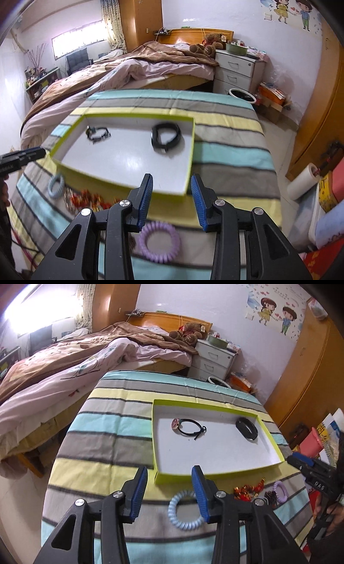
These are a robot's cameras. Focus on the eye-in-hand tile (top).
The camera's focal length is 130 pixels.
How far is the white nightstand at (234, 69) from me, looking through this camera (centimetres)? 93.8
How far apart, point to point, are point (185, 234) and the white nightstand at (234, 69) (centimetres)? 124.3
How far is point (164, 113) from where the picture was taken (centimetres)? 31.6
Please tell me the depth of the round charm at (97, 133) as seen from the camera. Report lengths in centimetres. 27.4
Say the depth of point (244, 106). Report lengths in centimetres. 33.0
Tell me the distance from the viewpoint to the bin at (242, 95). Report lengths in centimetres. 98.7
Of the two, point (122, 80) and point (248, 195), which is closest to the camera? point (248, 195)
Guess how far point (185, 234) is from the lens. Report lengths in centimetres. 13.6
